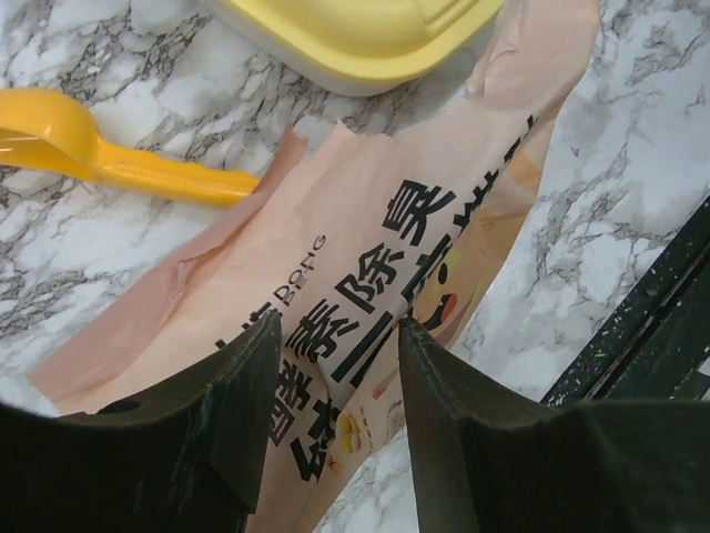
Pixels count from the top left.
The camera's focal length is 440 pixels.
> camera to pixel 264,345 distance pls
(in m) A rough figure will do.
0.12 m.
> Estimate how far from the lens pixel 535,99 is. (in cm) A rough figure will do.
16 cm.
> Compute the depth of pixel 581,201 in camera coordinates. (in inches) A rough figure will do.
14 in.
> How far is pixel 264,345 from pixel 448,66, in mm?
303 mm.
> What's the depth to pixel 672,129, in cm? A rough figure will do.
36 cm.
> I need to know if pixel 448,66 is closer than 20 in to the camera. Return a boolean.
True
